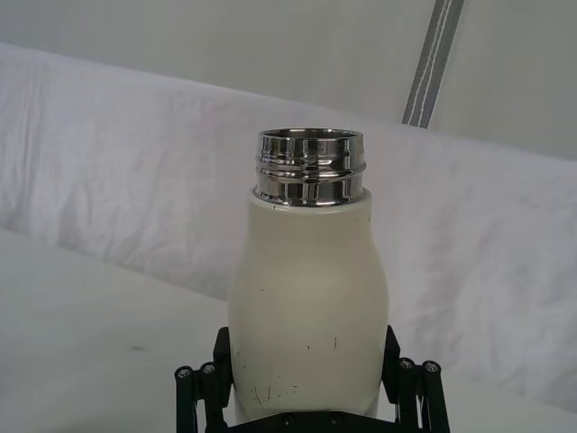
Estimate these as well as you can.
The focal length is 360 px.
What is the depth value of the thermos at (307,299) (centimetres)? The thermos at (307,299) is at a depth of 12.6 cm.
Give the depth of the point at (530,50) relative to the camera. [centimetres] The estimated depth of the point at (530,50) from the camera is 65.2 cm.
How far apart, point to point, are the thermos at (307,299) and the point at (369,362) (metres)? The Euclidean distance from the thermos at (307,299) to the point at (369,362) measures 0.041 m.
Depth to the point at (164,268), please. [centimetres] The depth of the point at (164,268) is 61.6 cm.
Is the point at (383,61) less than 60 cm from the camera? No
